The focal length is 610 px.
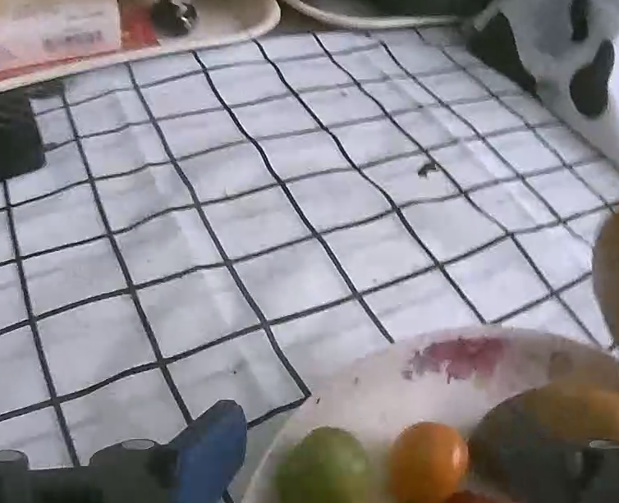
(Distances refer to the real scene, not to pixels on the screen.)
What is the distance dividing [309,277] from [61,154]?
0.158 m

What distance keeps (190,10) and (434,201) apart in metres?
0.232

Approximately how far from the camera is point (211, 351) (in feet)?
0.805

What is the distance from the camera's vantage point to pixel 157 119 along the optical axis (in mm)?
348

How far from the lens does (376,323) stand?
0.266m

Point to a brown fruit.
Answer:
(558,426)

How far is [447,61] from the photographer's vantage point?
442 mm

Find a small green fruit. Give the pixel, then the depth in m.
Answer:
[323,479], 0.183 m

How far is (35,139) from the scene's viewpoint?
0.316 metres

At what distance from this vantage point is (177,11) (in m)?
0.411

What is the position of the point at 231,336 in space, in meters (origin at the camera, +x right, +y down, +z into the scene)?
(-0.033, 0.035, 0.252)

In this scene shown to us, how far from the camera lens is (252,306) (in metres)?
0.264

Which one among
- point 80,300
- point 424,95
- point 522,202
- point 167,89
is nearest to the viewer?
point 80,300

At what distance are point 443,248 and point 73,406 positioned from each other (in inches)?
7.49

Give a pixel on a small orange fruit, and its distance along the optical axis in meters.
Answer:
(426,461), 0.191 meters

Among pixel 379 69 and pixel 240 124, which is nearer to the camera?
pixel 240 124

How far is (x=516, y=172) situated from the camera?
0.354m

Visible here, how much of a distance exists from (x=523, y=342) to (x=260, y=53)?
27.7cm

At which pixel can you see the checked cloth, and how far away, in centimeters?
[133,235], 28.4 centimeters

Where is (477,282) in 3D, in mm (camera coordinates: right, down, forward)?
(82, 15, 290)

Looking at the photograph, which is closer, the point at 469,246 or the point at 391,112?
the point at 469,246

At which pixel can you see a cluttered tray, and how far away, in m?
(230, 28), 0.420 m

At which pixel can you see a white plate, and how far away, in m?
(379,390), 0.215 m
